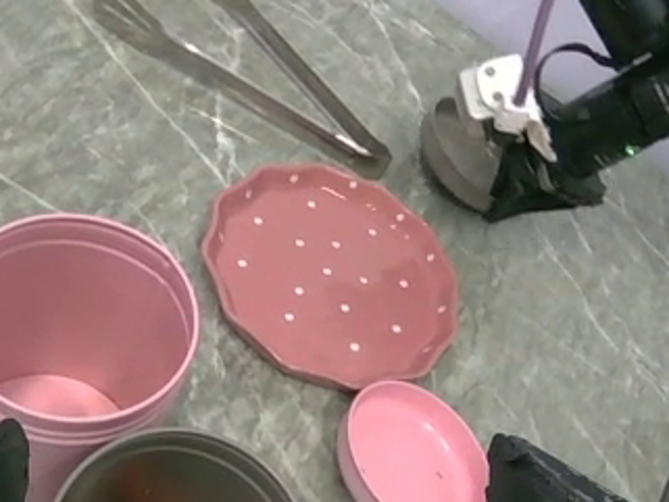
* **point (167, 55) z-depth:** 0.698 metres
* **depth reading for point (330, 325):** 0.572 metres
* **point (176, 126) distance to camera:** 0.652 metres
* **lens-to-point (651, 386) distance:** 0.674 metres
